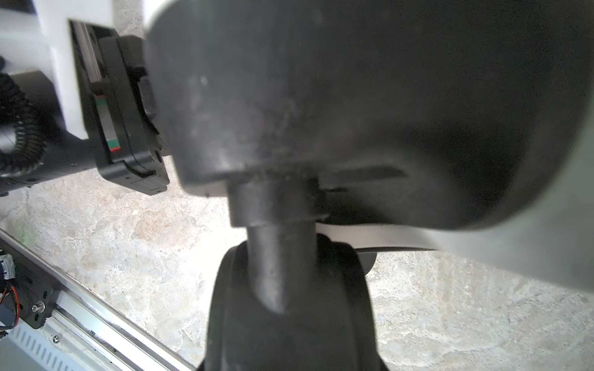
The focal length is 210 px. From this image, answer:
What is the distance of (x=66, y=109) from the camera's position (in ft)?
0.325

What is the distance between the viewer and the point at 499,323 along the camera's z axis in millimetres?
211

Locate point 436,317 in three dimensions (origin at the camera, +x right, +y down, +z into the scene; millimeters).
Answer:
(161, 118, 221)

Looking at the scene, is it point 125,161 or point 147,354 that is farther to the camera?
point 147,354

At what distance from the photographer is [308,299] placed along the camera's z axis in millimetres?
50

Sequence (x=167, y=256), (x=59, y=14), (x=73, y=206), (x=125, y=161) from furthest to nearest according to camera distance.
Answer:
(x=73, y=206) → (x=167, y=256) → (x=125, y=161) → (x=59, y=14)

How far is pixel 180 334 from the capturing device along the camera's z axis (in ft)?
0.908

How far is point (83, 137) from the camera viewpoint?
0.109 metres

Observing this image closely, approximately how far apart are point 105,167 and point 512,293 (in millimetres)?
354

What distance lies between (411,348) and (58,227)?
50.6 cm

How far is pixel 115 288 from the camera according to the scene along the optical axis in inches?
11.69

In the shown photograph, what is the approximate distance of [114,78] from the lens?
11.3 cm

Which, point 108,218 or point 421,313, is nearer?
point 421,313

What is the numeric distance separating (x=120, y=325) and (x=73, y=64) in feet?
1.100

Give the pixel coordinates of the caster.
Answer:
(321, 112)

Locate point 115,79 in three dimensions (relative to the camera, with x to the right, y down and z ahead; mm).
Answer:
(-93, -61, 113)

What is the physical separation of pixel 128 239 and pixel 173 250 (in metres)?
0.073

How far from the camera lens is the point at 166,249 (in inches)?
11.08
